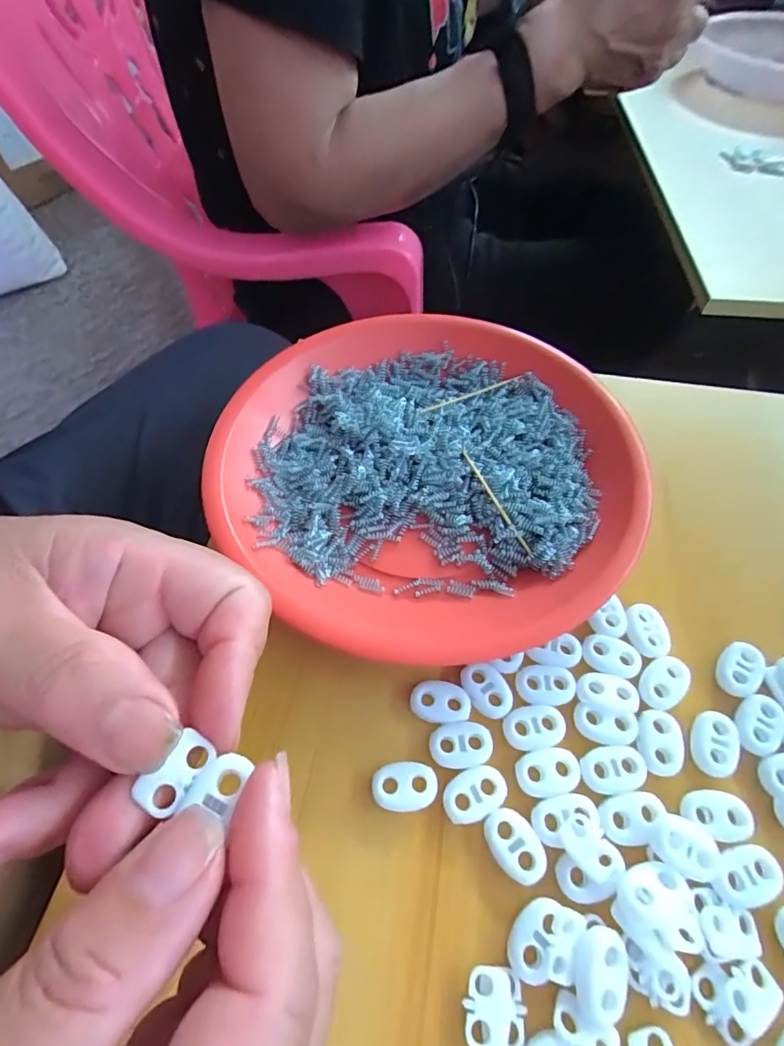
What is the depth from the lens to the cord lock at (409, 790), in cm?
17.8
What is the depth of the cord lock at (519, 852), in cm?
16.6
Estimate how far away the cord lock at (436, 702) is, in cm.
19.0
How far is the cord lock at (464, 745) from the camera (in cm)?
18.2
